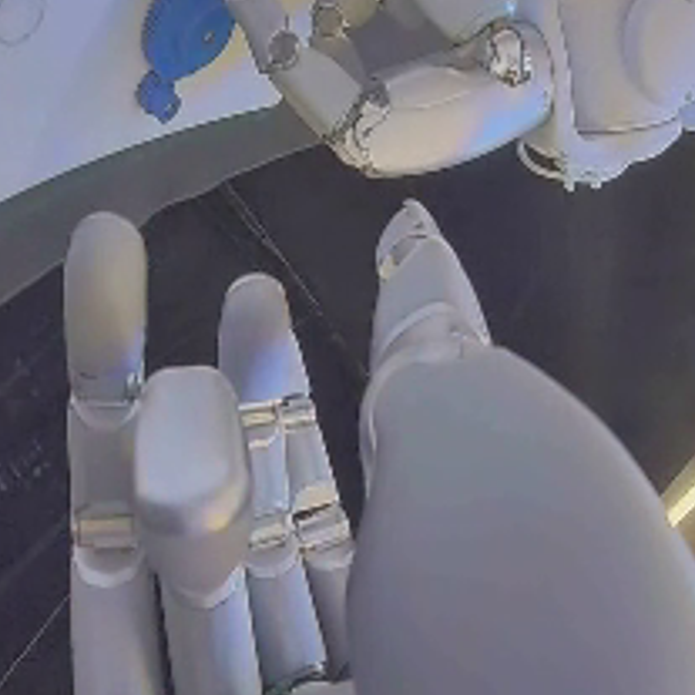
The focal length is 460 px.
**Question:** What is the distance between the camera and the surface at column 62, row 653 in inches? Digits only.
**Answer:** 22.1

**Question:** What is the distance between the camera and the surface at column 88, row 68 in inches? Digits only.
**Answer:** 7.8

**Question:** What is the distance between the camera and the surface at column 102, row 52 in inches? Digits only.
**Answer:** 7.8

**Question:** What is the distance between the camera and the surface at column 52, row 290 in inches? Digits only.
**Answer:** 30.0

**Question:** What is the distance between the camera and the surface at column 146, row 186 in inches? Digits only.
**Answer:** 12.7

